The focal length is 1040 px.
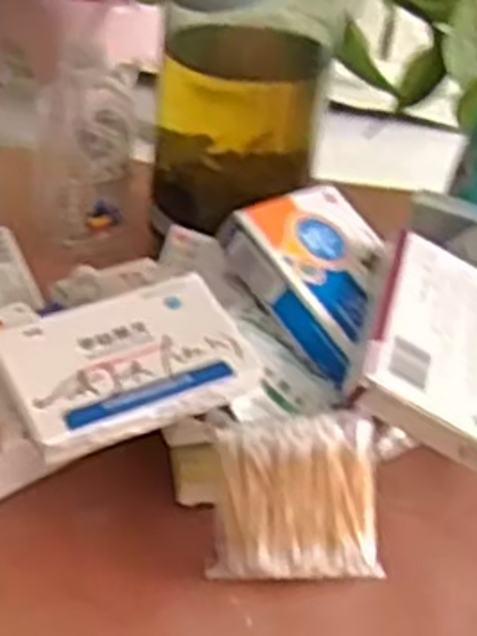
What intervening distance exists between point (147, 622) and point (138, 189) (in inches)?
13.45

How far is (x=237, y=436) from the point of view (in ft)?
1.619

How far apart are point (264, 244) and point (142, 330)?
0.092 metres

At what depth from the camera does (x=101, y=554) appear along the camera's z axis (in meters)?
0.512

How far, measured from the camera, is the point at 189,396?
0.487m

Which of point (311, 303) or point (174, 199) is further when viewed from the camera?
point (174, 199)

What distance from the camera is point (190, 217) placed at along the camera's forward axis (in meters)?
0.716

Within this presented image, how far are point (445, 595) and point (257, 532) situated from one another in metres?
0.103

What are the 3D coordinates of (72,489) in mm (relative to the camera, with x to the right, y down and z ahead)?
(-88, 91, 543)

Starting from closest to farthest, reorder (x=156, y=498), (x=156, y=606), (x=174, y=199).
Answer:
(x=156, y=606) → (x=156, y=498) → (x=174, y=199)

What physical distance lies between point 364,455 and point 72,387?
0.474 ft

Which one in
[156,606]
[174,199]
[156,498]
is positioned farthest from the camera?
[174,199]

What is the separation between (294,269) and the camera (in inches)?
21.82

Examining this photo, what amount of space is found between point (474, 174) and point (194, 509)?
32.0cm

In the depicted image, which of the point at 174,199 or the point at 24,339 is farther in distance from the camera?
the point at 174,199

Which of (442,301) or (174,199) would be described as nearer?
(442,301)

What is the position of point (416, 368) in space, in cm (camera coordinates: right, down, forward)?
(8.7, 2.5, 51.8)

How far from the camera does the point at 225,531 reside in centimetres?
50.1

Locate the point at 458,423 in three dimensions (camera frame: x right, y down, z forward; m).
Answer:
(0.106, 0.052, 0.512)

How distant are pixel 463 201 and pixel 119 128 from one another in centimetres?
23.6

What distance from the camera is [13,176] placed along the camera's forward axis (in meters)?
0.763

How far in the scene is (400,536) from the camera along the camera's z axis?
0.542m

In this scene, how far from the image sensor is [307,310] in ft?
1.787
